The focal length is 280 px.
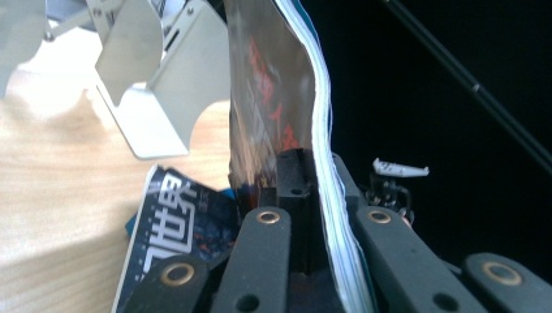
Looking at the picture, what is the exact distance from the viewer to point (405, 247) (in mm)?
62

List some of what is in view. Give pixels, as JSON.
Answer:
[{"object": "metal rack", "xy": [139, 84]}, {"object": "magazine", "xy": [276, 98]}]

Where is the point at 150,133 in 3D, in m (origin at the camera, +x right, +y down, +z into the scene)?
(-0.179, -0.032, 0.400)

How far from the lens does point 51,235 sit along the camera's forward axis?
24.4 cm

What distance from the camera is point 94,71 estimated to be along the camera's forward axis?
0.401m

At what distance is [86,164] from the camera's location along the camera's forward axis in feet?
1.005

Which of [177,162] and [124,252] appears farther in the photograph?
[177,162]

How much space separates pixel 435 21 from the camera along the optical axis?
40.67 inches

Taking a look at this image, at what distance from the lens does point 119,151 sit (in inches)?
13.63

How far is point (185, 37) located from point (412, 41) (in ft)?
3.204

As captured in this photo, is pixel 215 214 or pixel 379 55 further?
pixel 379 55

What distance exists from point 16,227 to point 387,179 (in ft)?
1.431

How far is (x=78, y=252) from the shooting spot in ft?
0.822

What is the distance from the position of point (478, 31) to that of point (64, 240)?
1245 mm

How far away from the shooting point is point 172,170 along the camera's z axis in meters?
0.306

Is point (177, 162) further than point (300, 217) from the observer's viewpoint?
Yes

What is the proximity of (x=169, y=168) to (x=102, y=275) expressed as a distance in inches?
4.54

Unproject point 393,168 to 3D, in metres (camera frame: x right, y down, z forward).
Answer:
(0.182, 0.019, 0.437)
